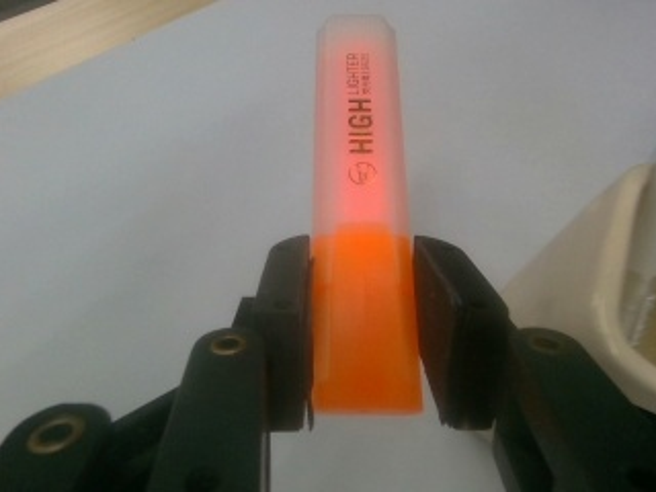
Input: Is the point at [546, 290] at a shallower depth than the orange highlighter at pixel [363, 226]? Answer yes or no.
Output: No.
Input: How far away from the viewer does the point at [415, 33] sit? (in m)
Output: 0.345 meters.
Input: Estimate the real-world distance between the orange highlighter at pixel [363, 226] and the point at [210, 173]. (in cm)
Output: 18.3 centimeters.
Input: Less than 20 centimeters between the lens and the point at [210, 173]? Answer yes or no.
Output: No.
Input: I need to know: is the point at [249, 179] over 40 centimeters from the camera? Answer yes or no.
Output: No.
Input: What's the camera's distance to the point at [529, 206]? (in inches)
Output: 10.7 inches.
